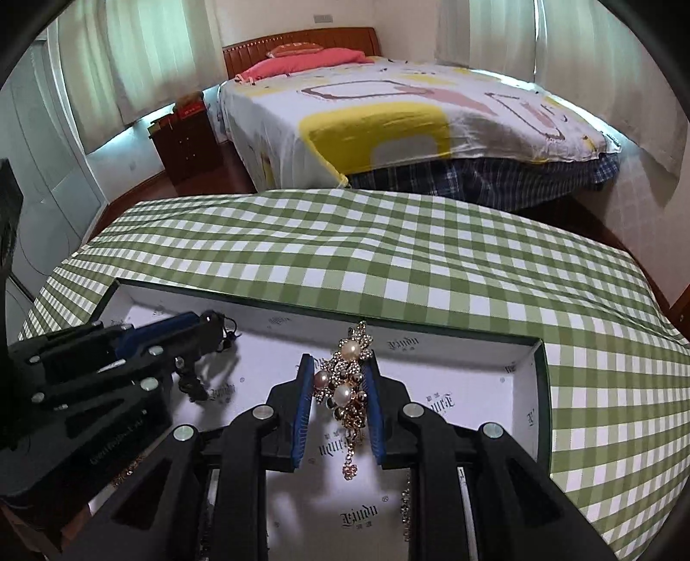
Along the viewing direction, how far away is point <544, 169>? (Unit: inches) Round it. 17 inches
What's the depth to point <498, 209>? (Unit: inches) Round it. 18 inches
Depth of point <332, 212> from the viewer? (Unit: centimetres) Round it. 27 centimetres
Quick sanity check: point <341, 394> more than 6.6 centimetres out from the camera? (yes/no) yes
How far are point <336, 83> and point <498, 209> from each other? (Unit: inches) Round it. 18 inches
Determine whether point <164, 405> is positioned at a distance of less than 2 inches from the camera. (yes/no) no
